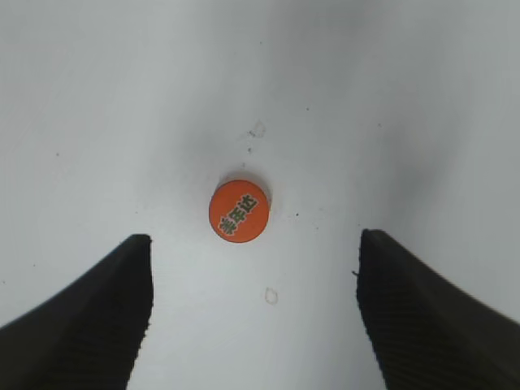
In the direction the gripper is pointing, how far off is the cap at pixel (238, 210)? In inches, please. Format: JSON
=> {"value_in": 2.3}
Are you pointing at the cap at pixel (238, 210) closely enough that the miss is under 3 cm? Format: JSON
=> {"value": true}
